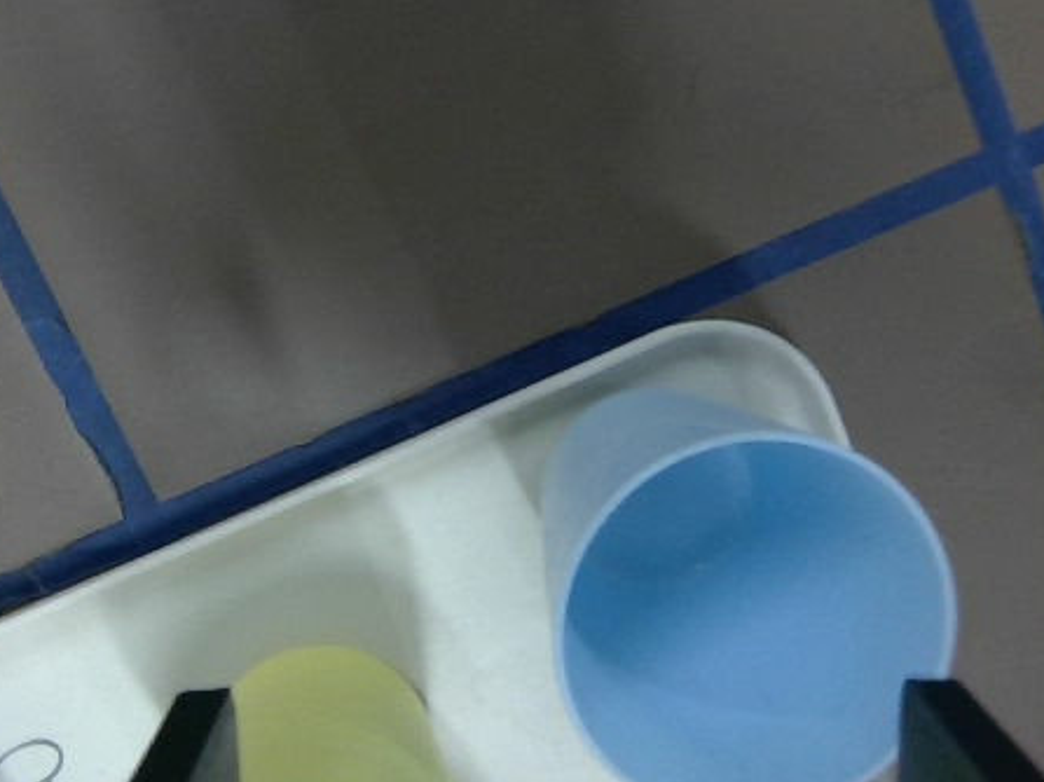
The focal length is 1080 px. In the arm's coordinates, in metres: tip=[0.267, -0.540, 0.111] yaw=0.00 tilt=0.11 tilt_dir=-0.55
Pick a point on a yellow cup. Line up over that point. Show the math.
Yellow cup: at (335, 771)
Where the gripper would land: (488, 482)
Error right in the picture ≈ -0.035 m
Error up in the picture ≈ -0.035 m
Picture right, in the arm's axes = (cos(yaw), sin(yaw)) = (cos(0.00), sin(0.00)) = (1.000, 0.000)
Picture up, in the arm's axes = (-sin(yaw), cos(yaw)) = (0.000, 1.000)
Move = error right × picture right + error up × picture up = -0.035 × (1.000, 0.000) + (-0.035) × (0.000, 1.000) = (-0.035, -0.035) m
Target = tip + move = (0.267, -0.540) + (-0.035, -0.035) = (0.232, -0.575) m
Distance to move = √((-0.035)² + (-0.035)²) = 0.049 m
Lined up before moving (within 0.02 m)? 0.049 ≥ 0.02, so no
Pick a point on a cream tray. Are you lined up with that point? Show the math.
Cream tray: at (427, 527)
Where the gripper would land: (488, 482)
Error right in the picture ≈ -0.015 m
Error up in the picture ≈ -0.011 m
Picture right, in the arm's axes = (cos(yaw), sin(yaw)) = (cos(0.00), sin(0.00)) = (1.000, 0.000)
Picture up, in the arm's axes = (-sin(yaw), cos(yaw)) = (0.000, 1.000)
Move = error right × picture right + error up × picture up = -0.015 × (1.000, 0.000) + (-0.011) × (0.000, 1.000) = (-0.015, -0.011) m
Target = tip + move = (0.267, -0.540) + (-0.015, -0.011) = (0.252, -0.551) m
Distance to move = √((-0.015)² + (-0.011)²) = 0.019 m
Lined up (within 0.02 m)? 0.019 < 0.02, so yes
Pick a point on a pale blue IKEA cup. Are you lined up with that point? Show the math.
Pale blue IKEA cup: at (752, 621)
Where the gripper would land: (488, 482)
Error right in the picture ≈ 0.058 m
Error up in the picture ≈ -0.027 m
Picture right, in the arm's axes = (cos(yaw), sin(yaw)) = (cos(0.00), sin(0.00)) = (1.000, 0.000)
Picture up, in the arm's axes = (-sin(yaw), cos(yaw)) = (0.000, 1.000)
Move = error right × picture right + error up × picture up = 0.058 × (1.000, 0.000) + (-0.027) × (0.000, 1.000) = (0.058, -0.027) m
Target = tip + move = (0.267, -0.540) + (0.058, -0.027) = (0.325, -0.567) m
Distance to move = √(0.058² + (-0.027)²) = 0.064 m
Lined up (within 0.02 m)? 0.064 ≥ 0.02, so no
